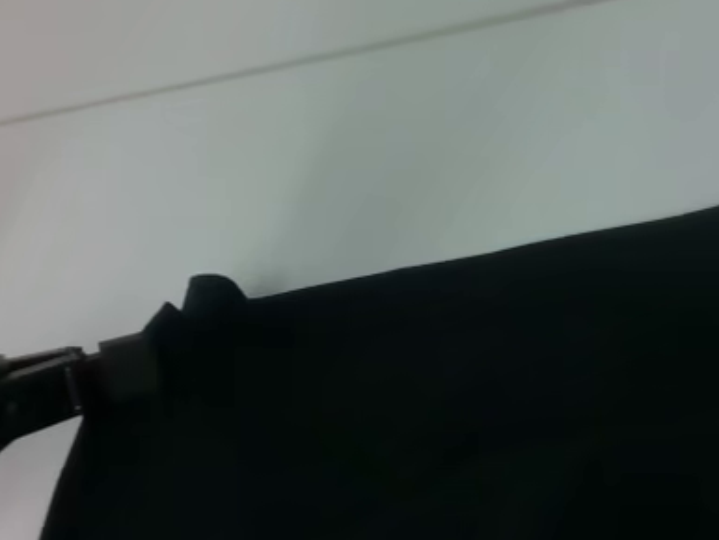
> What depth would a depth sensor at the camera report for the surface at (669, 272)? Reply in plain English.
The camera is 31.5 cm from the surface at (669, 272).
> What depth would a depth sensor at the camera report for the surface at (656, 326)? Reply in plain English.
The camera is 30.6 cm from the surface at (656, 326).
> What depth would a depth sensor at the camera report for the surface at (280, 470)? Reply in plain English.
The camera is 37.0 cm from the surface at (280, 470).
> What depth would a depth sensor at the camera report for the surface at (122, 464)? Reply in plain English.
The camera is 42.8 cm from the surface at (122, 464).
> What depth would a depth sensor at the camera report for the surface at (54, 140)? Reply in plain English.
The camera is 65.1 cm from the surface at (54, 140).
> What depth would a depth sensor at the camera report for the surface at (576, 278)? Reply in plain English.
The camera is 33.7 cm from the surface at (576, 278).
